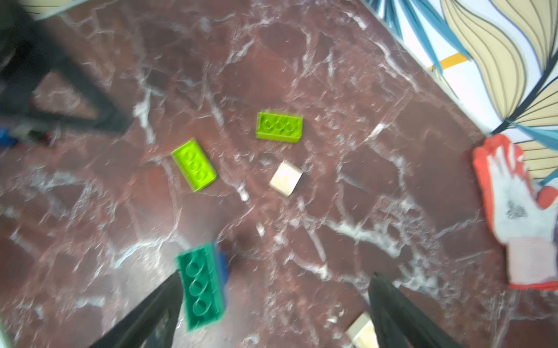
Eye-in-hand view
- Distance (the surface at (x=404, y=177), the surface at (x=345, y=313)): 21.0 cm.
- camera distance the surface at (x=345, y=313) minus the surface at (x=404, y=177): -5.3 cm.
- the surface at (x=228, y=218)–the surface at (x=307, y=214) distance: 11.4 cm.
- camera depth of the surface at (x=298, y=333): 25.2 cm.
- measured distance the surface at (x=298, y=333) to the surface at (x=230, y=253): 12.8 cm.
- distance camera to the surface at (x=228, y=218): 27.7 cm.
